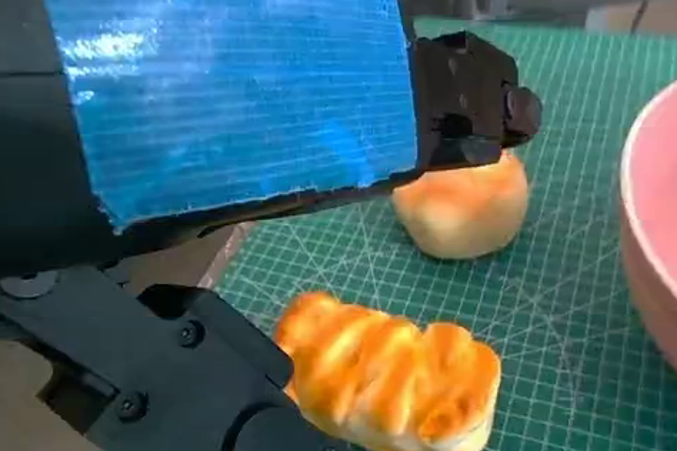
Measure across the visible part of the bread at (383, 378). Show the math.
Physical size ≈ 5.9 cm
Endpoints: (367, 446), (398, 317)
Size in pixels = sqrt((398 - 367)^2 + (446 - 317)^2) = 133 px
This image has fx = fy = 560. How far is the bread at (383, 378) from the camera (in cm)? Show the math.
Depth = focal length * physical size / size in pixels = 560 * 5.9 / 133 = 24.8 cm
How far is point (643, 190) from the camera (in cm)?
26.5
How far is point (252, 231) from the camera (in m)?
0.35
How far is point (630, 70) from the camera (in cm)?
42.5
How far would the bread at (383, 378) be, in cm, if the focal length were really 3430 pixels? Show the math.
Depth = focal length * physical size / size in pixels = 3430 * 5.9 / 133 = 152.2 cm
